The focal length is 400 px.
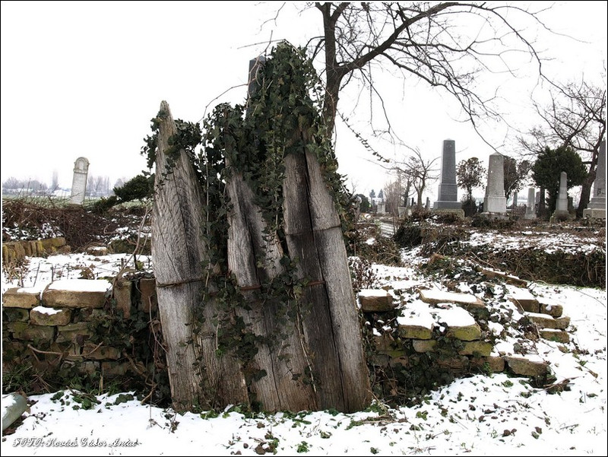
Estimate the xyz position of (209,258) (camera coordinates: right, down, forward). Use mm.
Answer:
(-648, 203, 2725)

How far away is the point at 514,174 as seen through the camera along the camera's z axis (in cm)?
2630

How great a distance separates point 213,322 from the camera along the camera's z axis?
8.70ft

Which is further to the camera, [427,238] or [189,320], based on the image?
[427,238]

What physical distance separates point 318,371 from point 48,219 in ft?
27.4

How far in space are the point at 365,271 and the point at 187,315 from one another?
2415 mm

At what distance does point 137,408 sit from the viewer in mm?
2752

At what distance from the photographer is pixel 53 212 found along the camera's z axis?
894cm

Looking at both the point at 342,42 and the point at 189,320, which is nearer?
the point at 189,320

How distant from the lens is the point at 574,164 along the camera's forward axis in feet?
69.3

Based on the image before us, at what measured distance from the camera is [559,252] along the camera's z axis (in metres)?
7.72

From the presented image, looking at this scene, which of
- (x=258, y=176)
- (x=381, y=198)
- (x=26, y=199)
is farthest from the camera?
(x=381, y=198)

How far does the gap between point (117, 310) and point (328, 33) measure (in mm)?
8512

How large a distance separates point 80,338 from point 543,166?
79.6ft

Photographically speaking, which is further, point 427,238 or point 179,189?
point 427,238

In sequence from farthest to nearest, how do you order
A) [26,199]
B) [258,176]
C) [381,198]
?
[381,198] → [26,199] → [258,176]

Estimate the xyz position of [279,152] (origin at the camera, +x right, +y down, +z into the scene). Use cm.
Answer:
(-16, -49, 258)

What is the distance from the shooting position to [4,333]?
3.15 metres

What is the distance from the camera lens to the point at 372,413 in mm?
2793

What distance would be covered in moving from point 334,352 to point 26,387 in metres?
2.29

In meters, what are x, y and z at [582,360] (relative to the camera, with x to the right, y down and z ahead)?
(2.57, 1.21, 3.66)

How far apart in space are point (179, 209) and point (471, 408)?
2.48 m

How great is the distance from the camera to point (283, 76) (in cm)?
265
